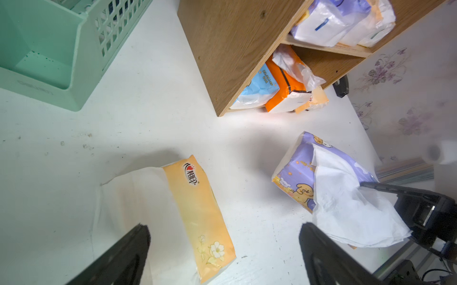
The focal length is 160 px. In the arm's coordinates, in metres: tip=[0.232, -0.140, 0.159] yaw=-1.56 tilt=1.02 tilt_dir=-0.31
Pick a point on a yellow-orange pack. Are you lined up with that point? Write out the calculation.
Yellow-orange pack: at (198, 204)
Going straight down, the gripper lands at: (186, 229)
Gap right in the picture ~ 0.012 m
Gap up in the picture ~ 0.025 m
Picture right, in the arm's axes = (cos(yaw), sin(yaw)) = (cos(-1.56), sin(-1.56)) = (0.011, -1.000)
Picture up, in the arm's axes = (-sin(yaw), cos(yaw)) = (1.000, 0.011)
Move = gap right * picture right + gap up * picture up = 0.012 * (0.011, -1.000) + 0.025 * (1.000, 0.011) = (0.025, -0.012) m
Goal = tip + move = (0.232, -0.140) + (0.025, -0.012) = (0.257, -0.152) m
Distance to move = sqrt(0.025**2 + (-0.012)**2) = 0.028 m
Lined up (within 0.02 m)? 0.028 >= 0.02, so no
